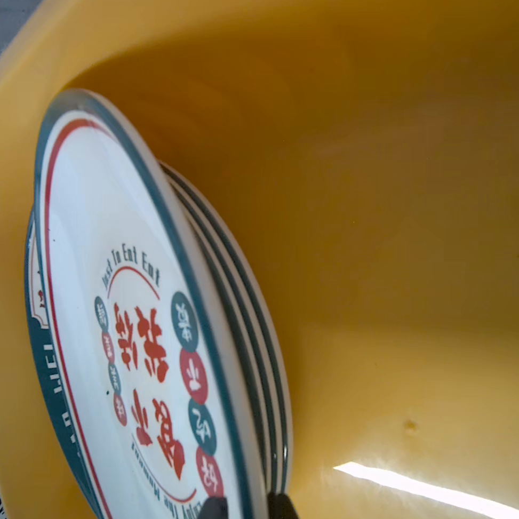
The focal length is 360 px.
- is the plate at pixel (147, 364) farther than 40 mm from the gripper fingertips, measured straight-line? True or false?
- true
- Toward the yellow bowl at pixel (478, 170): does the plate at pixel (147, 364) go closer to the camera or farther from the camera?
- closer
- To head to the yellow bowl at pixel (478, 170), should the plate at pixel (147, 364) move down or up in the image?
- up
